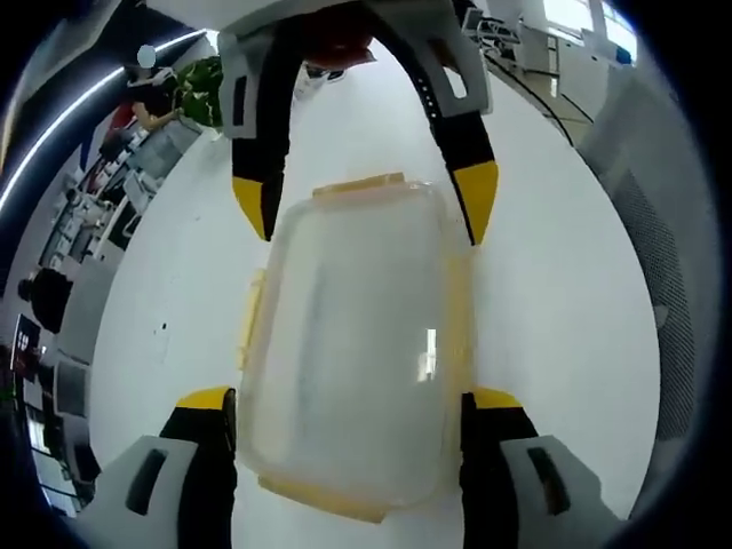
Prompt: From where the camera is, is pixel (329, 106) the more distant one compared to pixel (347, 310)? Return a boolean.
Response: True

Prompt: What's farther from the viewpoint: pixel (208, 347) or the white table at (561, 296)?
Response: I'd go with pixel (208, 347).

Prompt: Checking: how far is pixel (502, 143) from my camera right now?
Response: Roughly 225 millimeters from the viewpoint.

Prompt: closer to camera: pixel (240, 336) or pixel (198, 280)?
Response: That would be pixel (240, 336).

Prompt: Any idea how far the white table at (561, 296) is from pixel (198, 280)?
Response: Around 416 millimeters.

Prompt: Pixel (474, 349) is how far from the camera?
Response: It's roughly 149 millimeters from the lens.

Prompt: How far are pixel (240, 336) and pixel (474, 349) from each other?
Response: I'd say 213 millimeters.

